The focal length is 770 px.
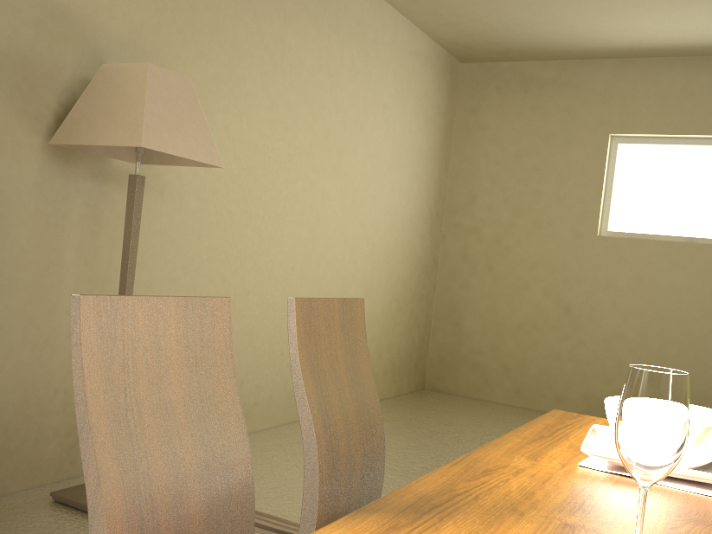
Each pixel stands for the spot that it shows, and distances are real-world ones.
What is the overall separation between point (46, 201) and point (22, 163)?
19 cm

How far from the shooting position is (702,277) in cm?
603

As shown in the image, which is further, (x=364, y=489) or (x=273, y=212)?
(x=273, y=212)

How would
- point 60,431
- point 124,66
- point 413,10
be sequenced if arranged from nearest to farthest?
point 124,66 < point 60,431 < point 413,10

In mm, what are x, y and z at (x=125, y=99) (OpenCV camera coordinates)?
(-883, -640, 2946)

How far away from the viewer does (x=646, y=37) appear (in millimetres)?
5814

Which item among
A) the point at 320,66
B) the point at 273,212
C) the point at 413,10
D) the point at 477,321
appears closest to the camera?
the point at 273,212

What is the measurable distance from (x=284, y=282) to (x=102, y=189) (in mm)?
1604

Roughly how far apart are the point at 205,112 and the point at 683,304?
4.12m

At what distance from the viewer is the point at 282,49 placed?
4.52 meters

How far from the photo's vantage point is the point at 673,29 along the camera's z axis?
5.59 m

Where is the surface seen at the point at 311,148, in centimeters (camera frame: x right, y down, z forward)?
(-29, -75, 490)

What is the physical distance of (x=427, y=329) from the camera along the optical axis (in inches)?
275

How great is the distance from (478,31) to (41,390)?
437 centimetres

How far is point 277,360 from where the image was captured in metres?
4.79

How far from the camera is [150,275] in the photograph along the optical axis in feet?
12.2

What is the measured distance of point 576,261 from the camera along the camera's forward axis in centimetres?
648

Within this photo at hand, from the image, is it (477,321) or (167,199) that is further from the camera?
(477,321)

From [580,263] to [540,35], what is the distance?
188cm

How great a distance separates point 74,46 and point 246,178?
133cm

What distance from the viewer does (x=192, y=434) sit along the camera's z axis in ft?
4.05

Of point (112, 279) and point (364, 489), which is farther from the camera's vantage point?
point (112, 279)

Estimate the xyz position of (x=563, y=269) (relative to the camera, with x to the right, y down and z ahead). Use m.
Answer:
(1.75, 0.02, 6.53)
